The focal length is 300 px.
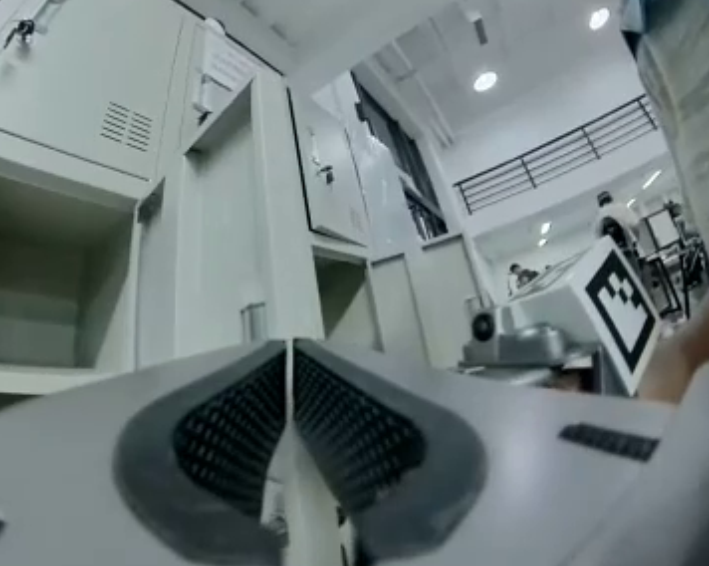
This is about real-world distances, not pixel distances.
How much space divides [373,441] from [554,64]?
7.222 m

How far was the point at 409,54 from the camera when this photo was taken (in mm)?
4009

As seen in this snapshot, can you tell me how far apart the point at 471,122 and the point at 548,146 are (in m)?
1.732

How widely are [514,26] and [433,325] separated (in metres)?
5.657

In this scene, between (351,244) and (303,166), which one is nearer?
(303,166)

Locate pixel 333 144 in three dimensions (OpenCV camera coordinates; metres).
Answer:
(-0.049, -0.380, 0.776)

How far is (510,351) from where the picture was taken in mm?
179

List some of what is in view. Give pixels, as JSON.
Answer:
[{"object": "door", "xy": [305, 565]}]

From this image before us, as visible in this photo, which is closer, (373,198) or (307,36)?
(373,198)

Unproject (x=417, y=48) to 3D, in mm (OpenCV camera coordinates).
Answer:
(1185, -3599, 3911)

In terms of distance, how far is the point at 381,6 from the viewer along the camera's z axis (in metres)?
1.158

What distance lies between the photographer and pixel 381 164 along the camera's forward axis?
119.3cm

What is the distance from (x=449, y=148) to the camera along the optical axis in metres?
6.366

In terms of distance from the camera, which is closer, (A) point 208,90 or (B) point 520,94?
(A) point 208,90

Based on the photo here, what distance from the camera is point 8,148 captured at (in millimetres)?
156

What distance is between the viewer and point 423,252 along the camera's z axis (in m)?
0.737

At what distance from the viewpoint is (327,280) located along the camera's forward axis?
894 mm

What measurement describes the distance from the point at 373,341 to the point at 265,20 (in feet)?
5.837
